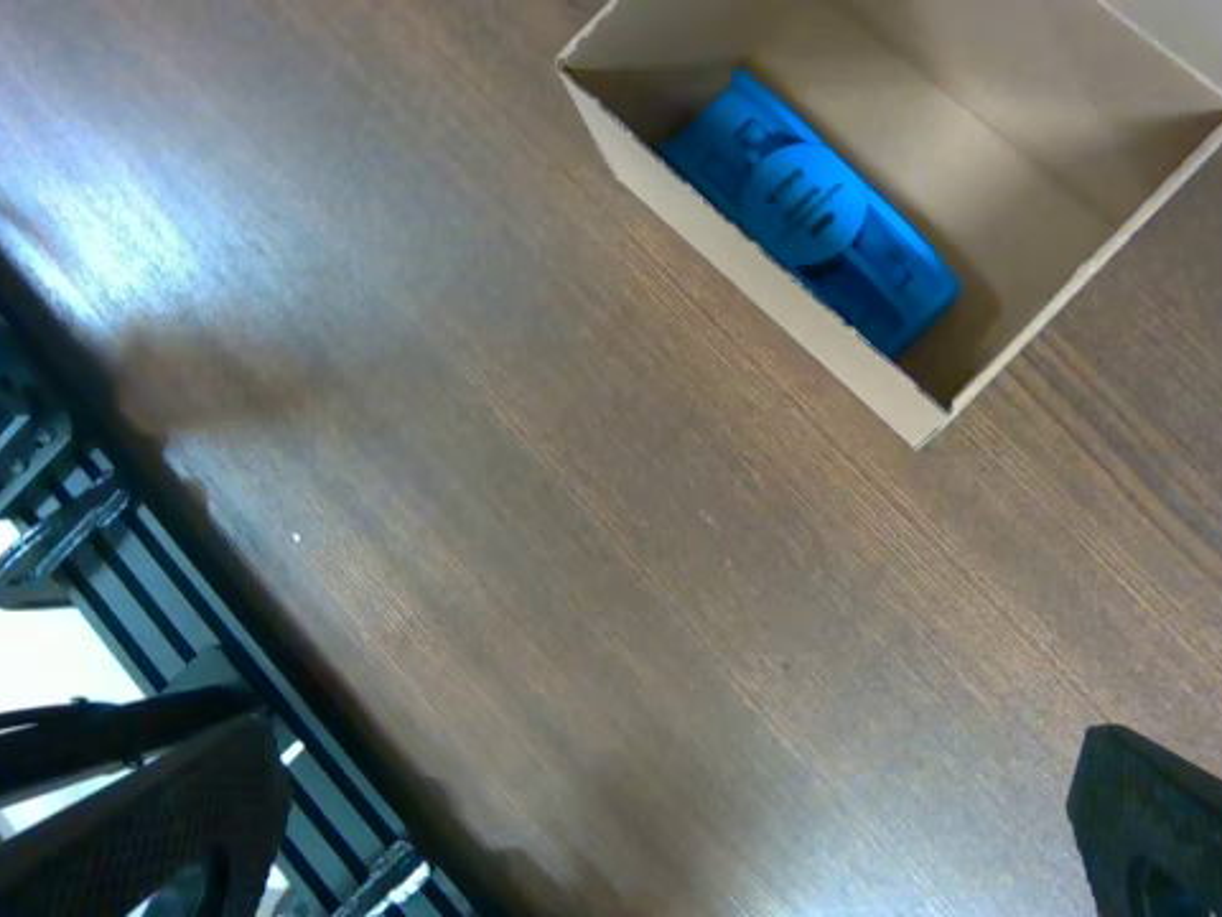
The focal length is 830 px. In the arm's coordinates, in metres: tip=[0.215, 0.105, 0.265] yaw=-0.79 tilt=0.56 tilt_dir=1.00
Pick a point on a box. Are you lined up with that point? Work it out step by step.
Box: pixel (1027, 113)
Going straight down, the gripper lands at: (766, 606)
Error right in the picture ≈ 0.112 m
Error up in the picture ≈ 0.208 m
Picture right, in the arm's axes = (cos(yaw), sin(yaw)) = (cos(-0.79), sin(-0.79)) = (0.704, -0.710)
Picture up, in the arm's axes = (-sin(yaw), cos(yaw)) = (0.710, 0.704)
Move = error right * picture right + error up * picture up = 0.112 * (0.704, -0.710) + 0.208 * (0.710, 0.704) = (0.227, 0.067) m
Goal = tip + move = (0.215, 0.105) + (0.227, 0.067) = (0.442, 0.172) m
Distance to move = sqrt(0.227^2 + 0.067^2) = 0.237 m
Lined up (within 0.02 m)? 0.237 >= 0.02, so no
